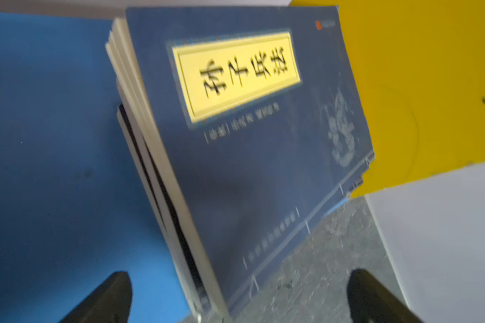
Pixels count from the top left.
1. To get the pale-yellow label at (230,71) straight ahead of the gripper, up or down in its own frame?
up
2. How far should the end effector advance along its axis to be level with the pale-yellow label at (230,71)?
6.8 cm
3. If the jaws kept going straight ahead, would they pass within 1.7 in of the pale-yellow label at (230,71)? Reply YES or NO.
NO
